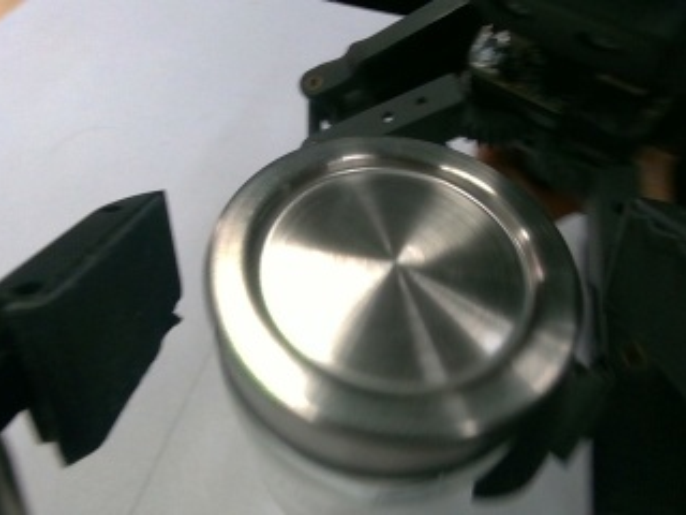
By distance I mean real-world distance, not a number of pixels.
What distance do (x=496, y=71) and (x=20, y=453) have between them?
0.829 feet

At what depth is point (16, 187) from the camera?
1.010 ft

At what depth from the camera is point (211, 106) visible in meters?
0.356

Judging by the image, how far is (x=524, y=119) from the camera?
0.118 metres

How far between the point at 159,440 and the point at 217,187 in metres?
0.159

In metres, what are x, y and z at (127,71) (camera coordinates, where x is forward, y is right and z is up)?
(0.377, -0.171, 0.147)

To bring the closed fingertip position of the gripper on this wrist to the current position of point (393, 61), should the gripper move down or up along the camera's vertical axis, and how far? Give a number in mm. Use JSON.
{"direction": "up", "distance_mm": 54}

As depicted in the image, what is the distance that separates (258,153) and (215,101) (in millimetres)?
66

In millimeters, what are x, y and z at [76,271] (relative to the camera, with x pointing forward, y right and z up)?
(68, -38, -2)

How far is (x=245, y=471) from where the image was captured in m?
0.216

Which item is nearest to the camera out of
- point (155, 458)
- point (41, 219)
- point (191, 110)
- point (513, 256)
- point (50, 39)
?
point (513, 256)

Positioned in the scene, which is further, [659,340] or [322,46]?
[322,46]

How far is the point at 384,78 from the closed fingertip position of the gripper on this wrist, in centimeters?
6.1

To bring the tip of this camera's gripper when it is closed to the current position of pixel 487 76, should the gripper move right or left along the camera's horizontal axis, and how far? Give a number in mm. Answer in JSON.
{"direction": "right", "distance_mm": 27}

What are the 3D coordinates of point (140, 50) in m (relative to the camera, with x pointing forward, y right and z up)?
(0.394, -0.168, 0.172)

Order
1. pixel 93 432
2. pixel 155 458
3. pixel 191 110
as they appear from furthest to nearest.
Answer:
pixel 191 110 > pixel 155 458 > pixel 93 432

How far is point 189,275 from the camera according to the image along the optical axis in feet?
0.894

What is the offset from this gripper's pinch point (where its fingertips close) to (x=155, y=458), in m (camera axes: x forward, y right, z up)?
(0.111, -0.096, -0.097)

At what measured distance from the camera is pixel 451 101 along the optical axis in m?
0.124

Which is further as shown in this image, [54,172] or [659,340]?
[54,172]

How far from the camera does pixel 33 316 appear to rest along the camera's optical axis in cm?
6.0

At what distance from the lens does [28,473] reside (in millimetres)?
214

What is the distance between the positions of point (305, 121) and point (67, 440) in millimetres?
310

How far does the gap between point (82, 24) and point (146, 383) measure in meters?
0.344

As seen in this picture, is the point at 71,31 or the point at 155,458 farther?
the point at 71,31

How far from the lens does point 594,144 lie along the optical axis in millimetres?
110

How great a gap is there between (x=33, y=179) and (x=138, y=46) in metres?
0.155
